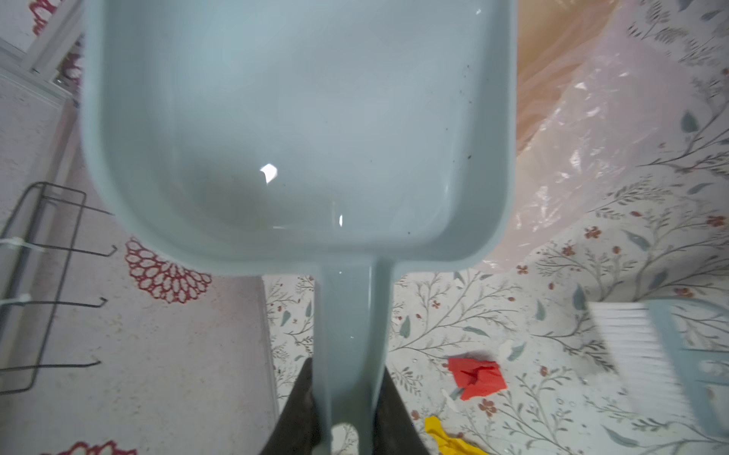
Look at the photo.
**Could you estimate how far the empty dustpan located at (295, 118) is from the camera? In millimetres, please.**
I'd estimate 83 millimetres.

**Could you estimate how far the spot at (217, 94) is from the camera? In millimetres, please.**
I'd estimate 74 millimetres.

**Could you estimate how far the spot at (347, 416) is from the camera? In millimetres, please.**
I'd estimate 72 millimetres.

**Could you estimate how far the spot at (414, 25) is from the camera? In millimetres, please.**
I'd estimate 90 millimetres.

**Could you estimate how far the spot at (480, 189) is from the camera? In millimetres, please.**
I'd estimate 93 millimetres.

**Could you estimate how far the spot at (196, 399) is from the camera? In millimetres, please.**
I'd estimate 435 millimetres.

